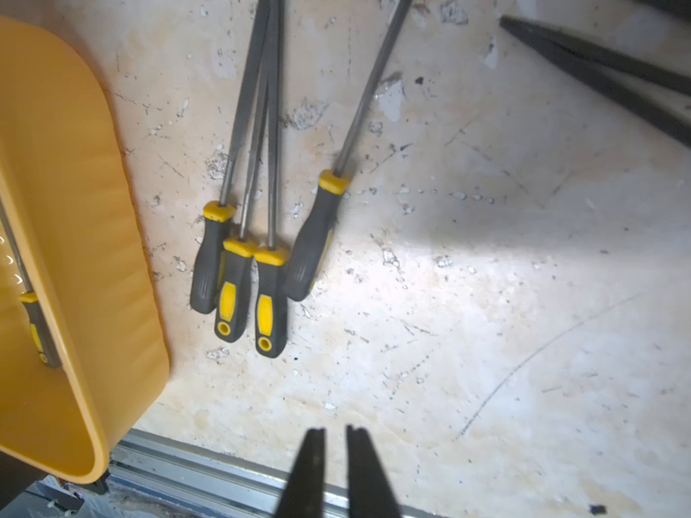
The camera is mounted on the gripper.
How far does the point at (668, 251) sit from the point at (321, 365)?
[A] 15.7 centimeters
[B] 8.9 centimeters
A
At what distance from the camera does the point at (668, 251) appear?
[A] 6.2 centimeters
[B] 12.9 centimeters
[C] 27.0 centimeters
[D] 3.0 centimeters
B
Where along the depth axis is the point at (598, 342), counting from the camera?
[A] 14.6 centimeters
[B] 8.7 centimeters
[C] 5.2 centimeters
A
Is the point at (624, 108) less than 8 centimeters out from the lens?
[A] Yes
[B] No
B
